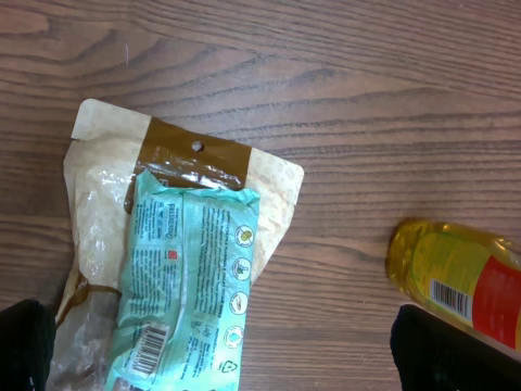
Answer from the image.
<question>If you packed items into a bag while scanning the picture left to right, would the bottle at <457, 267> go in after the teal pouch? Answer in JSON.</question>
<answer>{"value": "yes"}</answer>
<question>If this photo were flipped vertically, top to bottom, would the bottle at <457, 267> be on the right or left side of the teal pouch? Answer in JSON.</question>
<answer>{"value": "right"}</answer>
